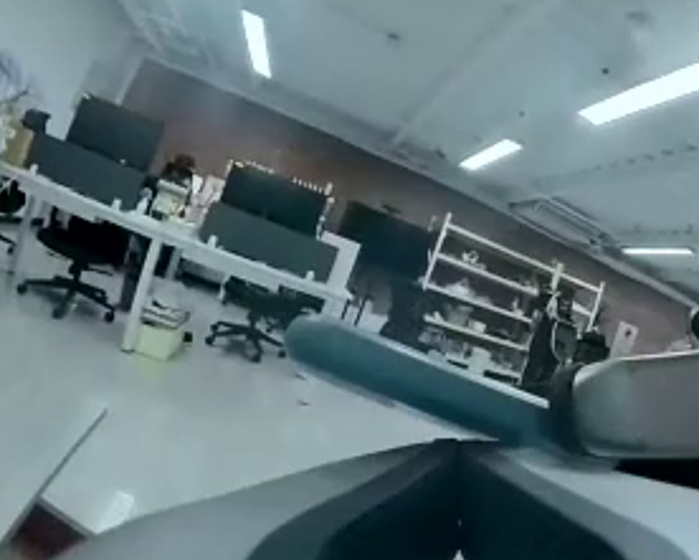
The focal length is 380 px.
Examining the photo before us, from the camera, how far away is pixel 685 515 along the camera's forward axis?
0.162ft

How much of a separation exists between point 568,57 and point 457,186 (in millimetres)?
2766

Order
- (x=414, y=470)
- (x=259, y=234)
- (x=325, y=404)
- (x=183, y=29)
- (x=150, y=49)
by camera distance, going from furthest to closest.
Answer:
(x=150, y=49) > (x=183, y=29) > (x=325, y=404) > (x=259, y=234) > (x=414, y=470)

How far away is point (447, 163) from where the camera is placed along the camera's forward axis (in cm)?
490.0

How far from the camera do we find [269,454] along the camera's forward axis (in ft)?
5.88

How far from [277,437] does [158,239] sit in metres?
1.24

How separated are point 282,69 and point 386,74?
139.8cm

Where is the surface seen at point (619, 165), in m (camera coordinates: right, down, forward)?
(2.743, -1.199, 3.203)

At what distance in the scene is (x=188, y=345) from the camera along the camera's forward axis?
2.77 metres

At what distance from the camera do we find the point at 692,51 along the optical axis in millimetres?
1497

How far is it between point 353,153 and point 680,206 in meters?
4.10

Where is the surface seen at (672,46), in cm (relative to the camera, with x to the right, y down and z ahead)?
(190.5, -147.1, 156.4)

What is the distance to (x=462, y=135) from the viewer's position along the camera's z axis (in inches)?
161.78

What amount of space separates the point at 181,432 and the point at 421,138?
4.14 m

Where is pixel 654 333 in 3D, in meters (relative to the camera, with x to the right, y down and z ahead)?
(4.180, 0.819, 4.217)

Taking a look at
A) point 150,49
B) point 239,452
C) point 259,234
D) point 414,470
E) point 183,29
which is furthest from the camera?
point 150,49

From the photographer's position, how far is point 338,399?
2794 millimetres

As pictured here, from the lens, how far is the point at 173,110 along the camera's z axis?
14.751ft

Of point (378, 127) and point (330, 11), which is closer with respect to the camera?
point (330, 11)

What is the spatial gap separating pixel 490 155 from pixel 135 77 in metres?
4.44

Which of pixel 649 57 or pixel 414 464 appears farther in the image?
pixel 649 57

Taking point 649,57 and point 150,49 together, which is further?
point 150,49

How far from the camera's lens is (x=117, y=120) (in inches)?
85.81
